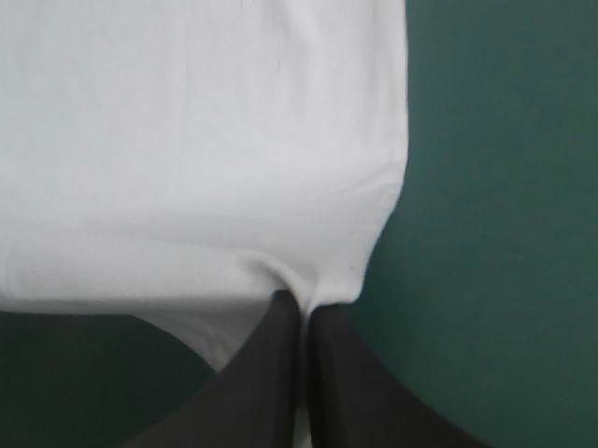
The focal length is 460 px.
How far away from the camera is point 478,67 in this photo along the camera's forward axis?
1.010 feet

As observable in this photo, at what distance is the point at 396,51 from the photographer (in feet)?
1.042

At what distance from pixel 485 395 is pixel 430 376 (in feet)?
0.116

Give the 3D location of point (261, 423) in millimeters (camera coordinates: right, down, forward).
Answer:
(-5, 31, 64)

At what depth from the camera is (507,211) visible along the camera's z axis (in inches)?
11.96

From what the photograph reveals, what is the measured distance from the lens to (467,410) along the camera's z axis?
299 millimetres

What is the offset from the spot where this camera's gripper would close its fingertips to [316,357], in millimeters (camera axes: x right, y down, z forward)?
(2, -1, -29)

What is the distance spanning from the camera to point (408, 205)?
1.026 feet

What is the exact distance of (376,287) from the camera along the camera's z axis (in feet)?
1.026

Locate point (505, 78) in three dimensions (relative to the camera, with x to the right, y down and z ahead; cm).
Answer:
(13.6, -8.1, 30.5)

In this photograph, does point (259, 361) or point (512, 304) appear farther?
point (512, 304)

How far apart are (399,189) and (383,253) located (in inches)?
1.78

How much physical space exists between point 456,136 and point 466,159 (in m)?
0.016

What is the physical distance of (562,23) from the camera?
30.0cm

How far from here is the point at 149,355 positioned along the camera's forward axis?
0.330m

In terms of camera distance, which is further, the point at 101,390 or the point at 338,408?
the point at 101,390

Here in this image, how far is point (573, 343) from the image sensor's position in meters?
0.294

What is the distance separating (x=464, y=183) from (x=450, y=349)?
11.0cm

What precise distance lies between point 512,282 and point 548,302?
2.4 cm

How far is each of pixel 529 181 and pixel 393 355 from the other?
14.4cm

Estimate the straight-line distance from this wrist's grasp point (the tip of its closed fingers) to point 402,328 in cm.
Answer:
20.5

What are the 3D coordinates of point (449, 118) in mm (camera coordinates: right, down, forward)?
(101, -57, 310)

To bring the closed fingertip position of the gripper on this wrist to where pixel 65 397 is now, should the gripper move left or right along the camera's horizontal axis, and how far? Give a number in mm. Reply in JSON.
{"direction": "left", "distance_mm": 168}

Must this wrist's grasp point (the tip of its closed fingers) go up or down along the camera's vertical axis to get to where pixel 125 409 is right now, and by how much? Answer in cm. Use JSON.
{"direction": "down", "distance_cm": 11.4}

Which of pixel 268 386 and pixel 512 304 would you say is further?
pixel 512 304
